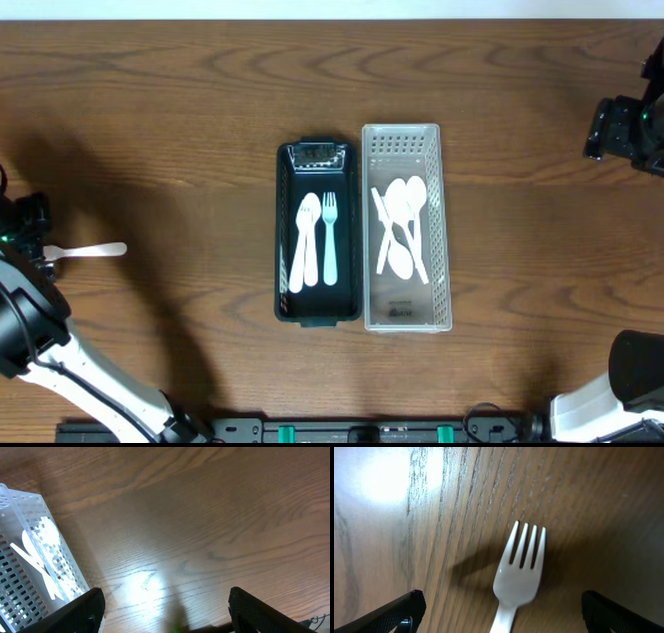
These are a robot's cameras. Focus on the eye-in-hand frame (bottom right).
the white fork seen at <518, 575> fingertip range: 0.7 in
